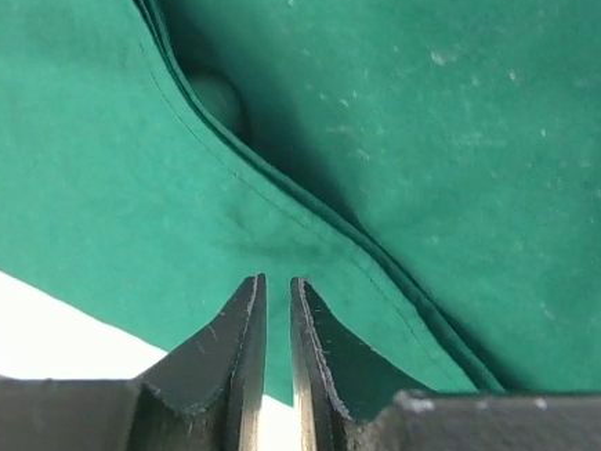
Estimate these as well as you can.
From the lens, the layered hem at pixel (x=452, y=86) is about 0.190m away.
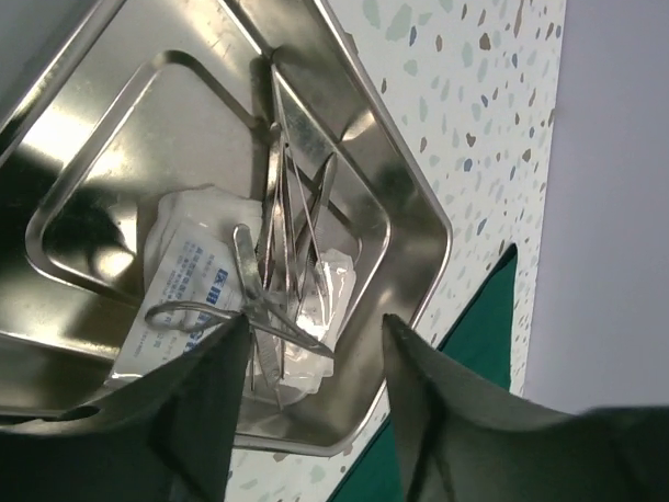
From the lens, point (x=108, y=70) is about 0.143m away.
